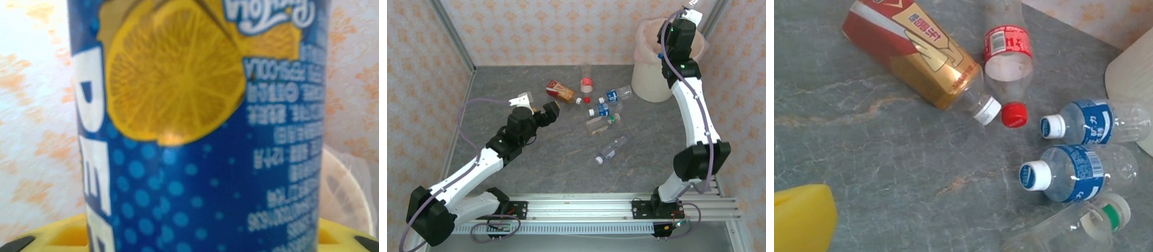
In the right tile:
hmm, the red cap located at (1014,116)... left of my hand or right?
Horizontally, the red cap located at (1014,116) is offset from the gripper to the right.
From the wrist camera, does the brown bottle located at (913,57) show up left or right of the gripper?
In this image, the brown bottle located at (913,57) sits on the gripper's left.
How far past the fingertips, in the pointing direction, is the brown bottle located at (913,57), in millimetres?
Depth-wise, along the approach, the brown bottle located at (913,57) lies in front of the fingers by 240 mm.
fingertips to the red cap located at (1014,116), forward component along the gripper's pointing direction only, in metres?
Measured along the approach axis, the fingertips are short of the red cap located at (1014,116) by 0.260 m.
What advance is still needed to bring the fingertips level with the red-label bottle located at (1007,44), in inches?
The along-axis distance from the fingertips to the red-label bottle located at (1007,44) works out to 13.1 in.
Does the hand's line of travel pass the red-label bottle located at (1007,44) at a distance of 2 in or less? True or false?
false
